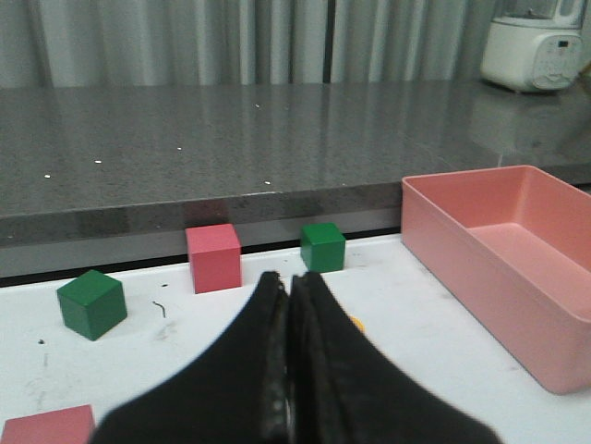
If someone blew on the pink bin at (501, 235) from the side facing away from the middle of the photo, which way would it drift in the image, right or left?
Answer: Left.
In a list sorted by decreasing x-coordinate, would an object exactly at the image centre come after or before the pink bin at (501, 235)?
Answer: After.
